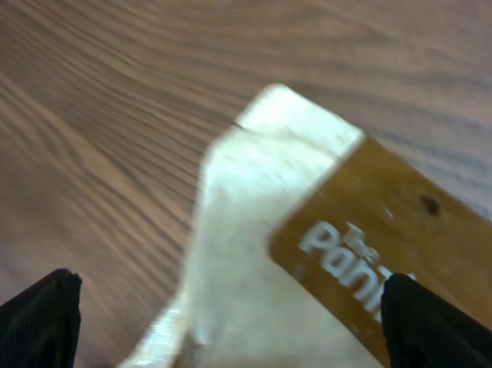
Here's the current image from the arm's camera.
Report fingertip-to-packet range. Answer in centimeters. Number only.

7.3

